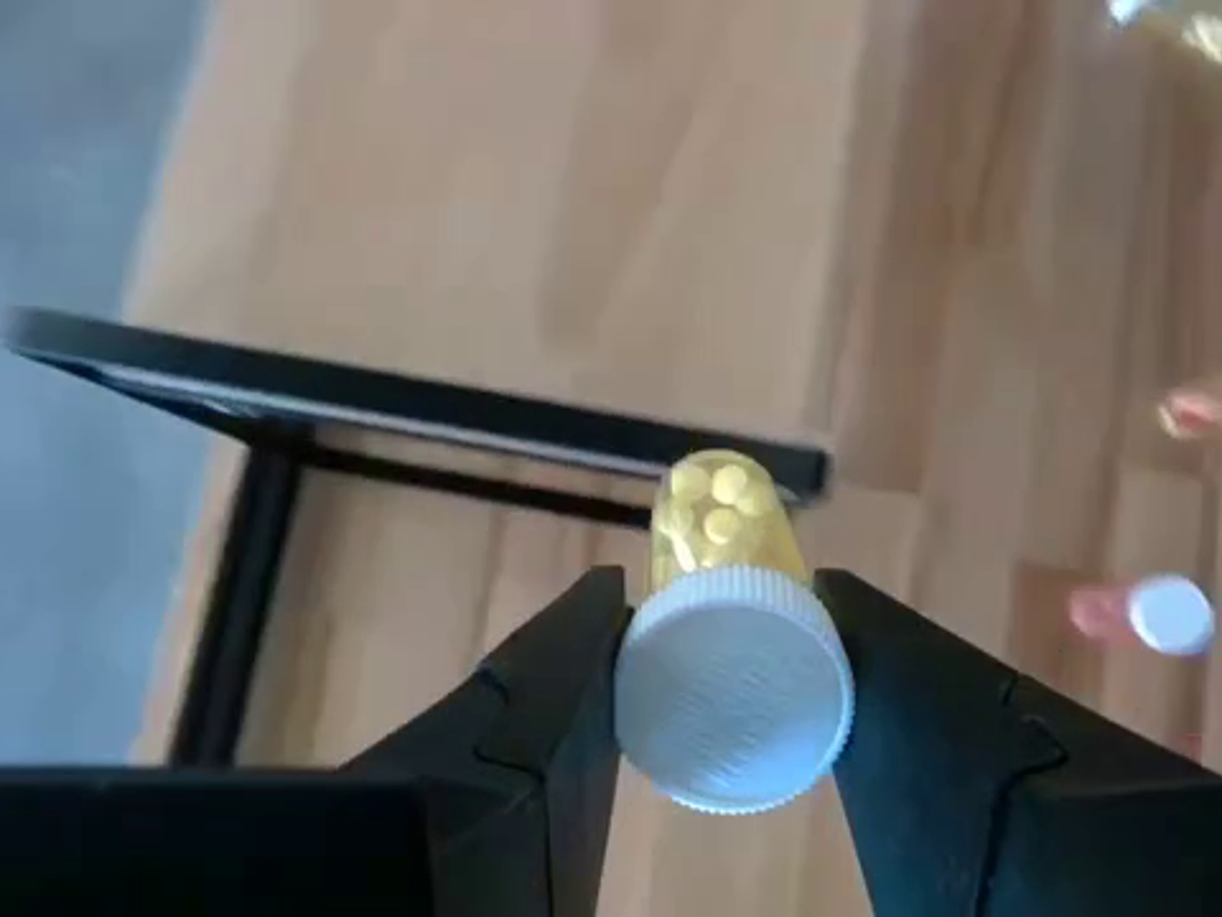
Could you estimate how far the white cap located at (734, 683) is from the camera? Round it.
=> ~0.08 meters
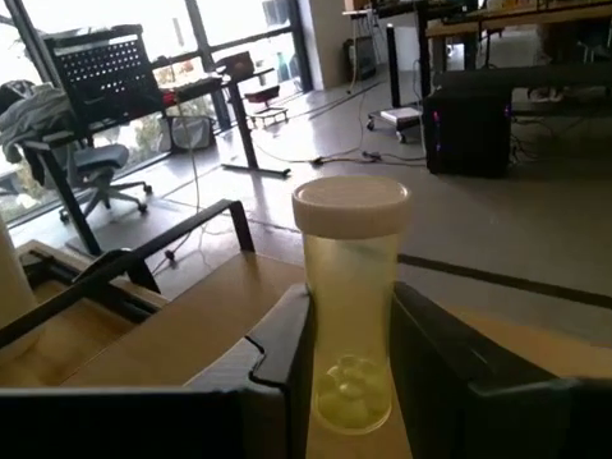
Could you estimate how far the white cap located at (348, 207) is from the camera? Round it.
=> ~0.08 meters
